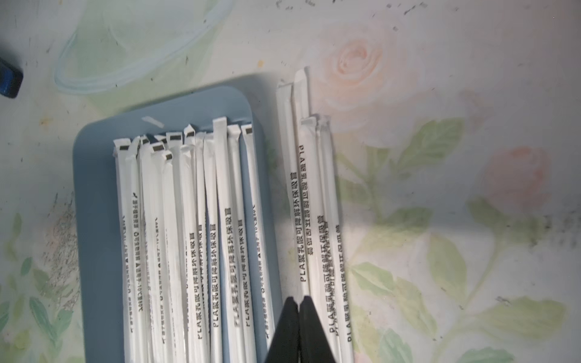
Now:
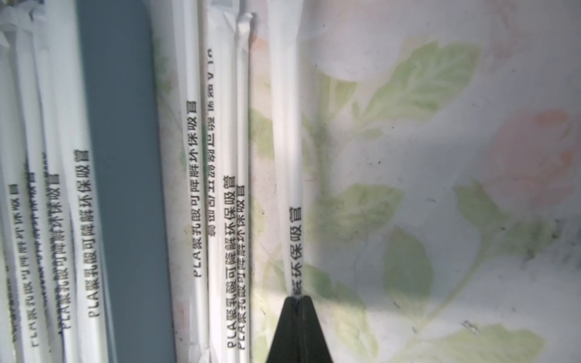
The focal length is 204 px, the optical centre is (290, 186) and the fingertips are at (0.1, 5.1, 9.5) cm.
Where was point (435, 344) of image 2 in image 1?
[479, 317]
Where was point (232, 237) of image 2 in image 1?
[325, 254]
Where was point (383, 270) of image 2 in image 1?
[429, 265]
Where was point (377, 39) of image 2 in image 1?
[398, 123]
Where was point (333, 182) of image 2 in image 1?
[384, 209]
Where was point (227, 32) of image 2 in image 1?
[311, 136]
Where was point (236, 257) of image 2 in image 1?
[329, 268]
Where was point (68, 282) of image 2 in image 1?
[217, 294]
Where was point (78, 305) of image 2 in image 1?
[224, 309]
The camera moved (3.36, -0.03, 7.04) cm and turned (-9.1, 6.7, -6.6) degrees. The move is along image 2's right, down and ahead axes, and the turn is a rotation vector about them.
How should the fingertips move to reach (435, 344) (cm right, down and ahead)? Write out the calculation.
Same point in image 1: (479, 317)
Lens distortion: small
Without the rotation = (479, 317) rotated by (9.1, -6.7, 6.6) degrees = (414, 282)
Parallax in y = 282 - 344 = -62 px
Pixels from centre = 282 - 186 = 96 px
Depth = (focal length * move down - pixels from centre * move ahead) / parallax = (204 * (-0.03) - 96 * 7.04) / (-62) = (-6.12 - 675.84) / (-62) = -681.96 / (-62) = 11.0 cm
Right of the camera ≈ 7.8 cm
Down from the camera ≈ 8.0 cm
Offset = (right, down, depth) - fingertips = (7.8, 8.0, 11.0) - (0.1, 5.1, 9.5) = (7.7, 2.9, 1.5) cm
Between the fingers? no
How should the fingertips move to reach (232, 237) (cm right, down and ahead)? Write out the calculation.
Same point in image 1: (325, 254)
Lens distortion: small
Without the rotation = (325, 254) rotated by (9.1, -6.7, 6.6) degrees = (294, 221)
Parallax in x = 294 - 232 = 62 px
Pixels from centre = 294 - 290 = 4 px
Depth = (focal length * move right - pixels from centre * move ahead) / parallax = (204 * 3.36 - 4 * 7.04) / 62 = (685.44 - 28.16) / 62 = 657.28 / 62 = 10.6 cm
Right of the camera ≈ -3.0 cm
Down from the camera ≈ 2.5 cm
Offset = (right, down, depth) - fingertips = (-3.0, 2.5, 10.6) - (0.1, 5.1, 9.5) = (-3.1, -2.6, 1.1) cm
Between the fingers? no
